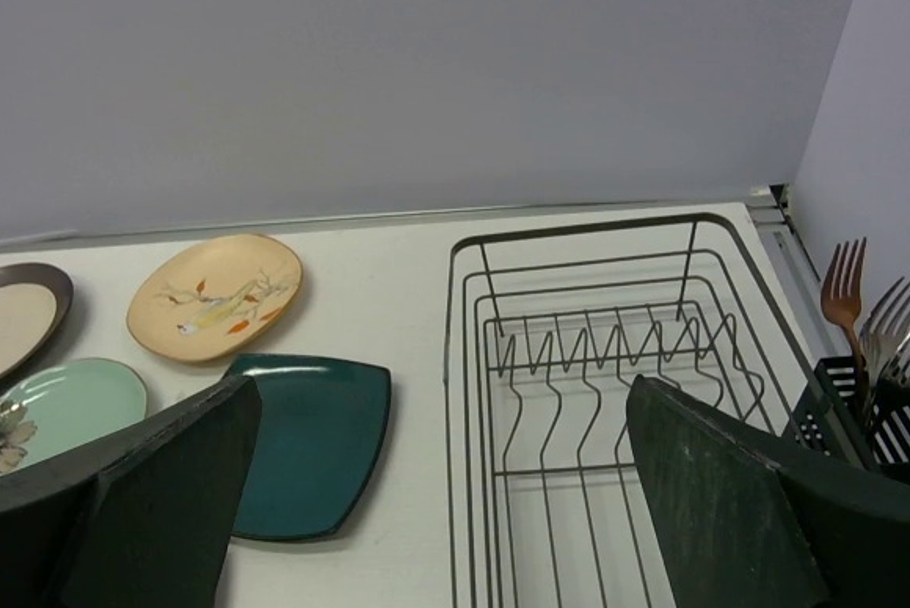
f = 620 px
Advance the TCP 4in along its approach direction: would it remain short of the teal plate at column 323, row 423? yep
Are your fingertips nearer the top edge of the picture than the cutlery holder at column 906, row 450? Yep.
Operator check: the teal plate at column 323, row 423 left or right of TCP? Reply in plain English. To center on the teal plate at column 323, row 423, the arm must translate left.
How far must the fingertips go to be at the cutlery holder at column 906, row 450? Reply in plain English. Distance from the fingertips to the cutlery holder at column 906, row 450: 16.6in.
